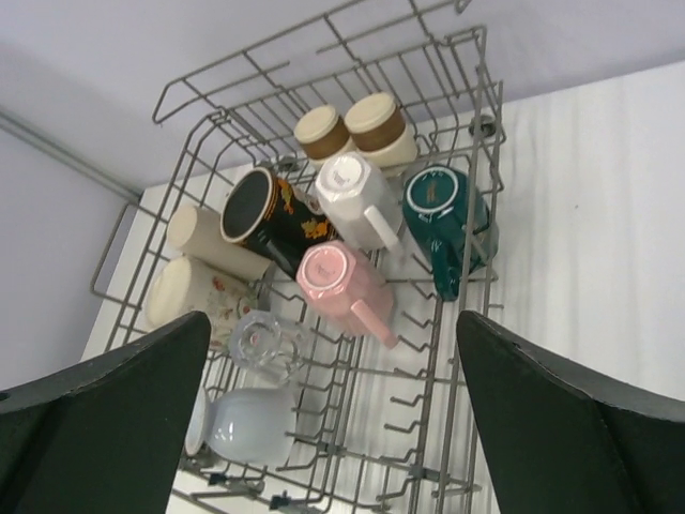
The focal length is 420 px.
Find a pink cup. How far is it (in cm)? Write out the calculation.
Position in the image: (344, 288)
Opposite edges: (334, 322), (373, 267)
Size in the image = sqrt((373 - 334)^2 + (322 - 267)^2) = 67 px
Physical size: about 6.9 cm
Depth = focal length * physical size / size in the image = 420 * 6.9 / 67 = 43.3 cm
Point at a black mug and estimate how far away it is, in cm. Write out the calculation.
Position in the image: (270, 218)
Opposite edges: (260, 253), (299, 189)
Size in the image = sqrt((299 - 260)^2 + (253 - 189)^2) = 75 px
Physical size: about 9.0 cm
Depth = focal length * physical size / size in the image = 420 * 9.0 / 75 = 50.4 cm
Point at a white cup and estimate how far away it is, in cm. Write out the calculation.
Position in the image: (355, 195)
Opposite edges: (334, 225), (392, 189)
Size in the image = sqrt((392 - 334)^2 + (225 - 189)^2) = 68 px
Physical size: about 7.5 cm
Depth = focal length * physical size / size in the image = 420 * 7.5 / 68 = 46.3 cm
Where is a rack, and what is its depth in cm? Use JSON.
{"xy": [408, 463], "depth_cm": 43.1}
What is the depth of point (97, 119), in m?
0.758
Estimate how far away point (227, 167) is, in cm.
82.9
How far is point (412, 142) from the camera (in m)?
0.527
